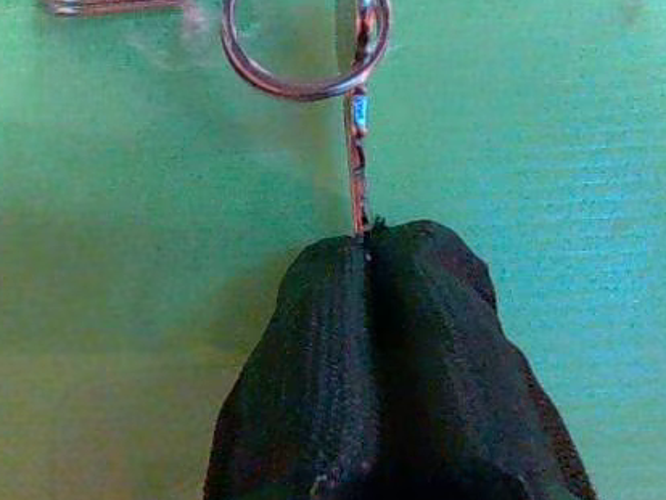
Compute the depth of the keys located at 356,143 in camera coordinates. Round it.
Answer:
10 cm
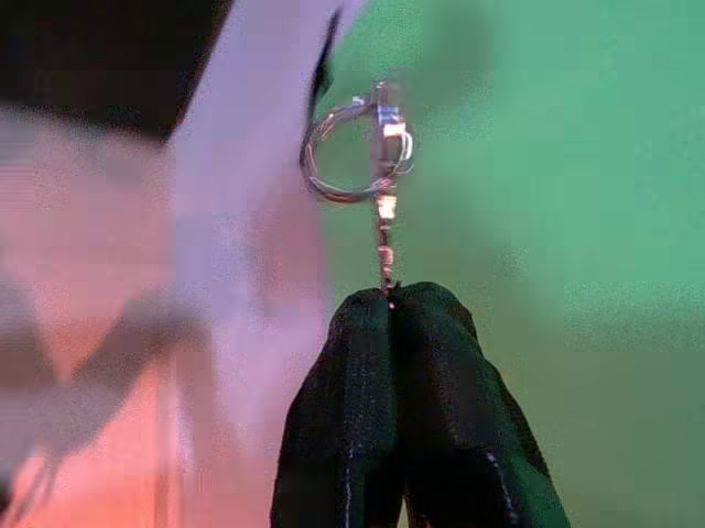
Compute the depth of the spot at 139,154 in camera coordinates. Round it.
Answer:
82 cm
